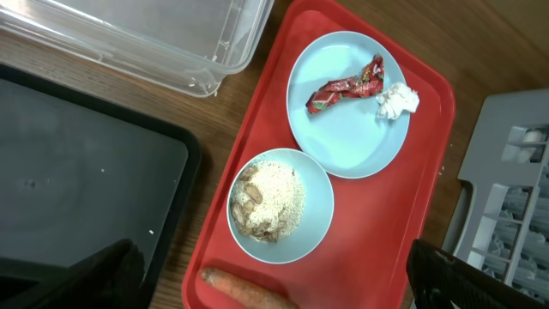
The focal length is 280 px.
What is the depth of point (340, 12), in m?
0.355
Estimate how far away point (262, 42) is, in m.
0.330
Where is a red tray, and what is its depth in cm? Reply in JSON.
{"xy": [349, 275], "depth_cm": 37.2}
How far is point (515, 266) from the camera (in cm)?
34.0
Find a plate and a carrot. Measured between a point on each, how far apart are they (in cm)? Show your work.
Plate: at (352, 141), depth ≈ 36.9 cm
Carrot: at (254, 296), depth ≈ 29.9 cm
Difference in the image plane ≈ 21.1 cm
Depth difference = 36.9 - 29.9 = 7.0 cm
Total distance = sqrt(difference in the image plane^2 + depth difference^2) = sqrt(21.1^2 + 7.0^2) = 22.2 cm
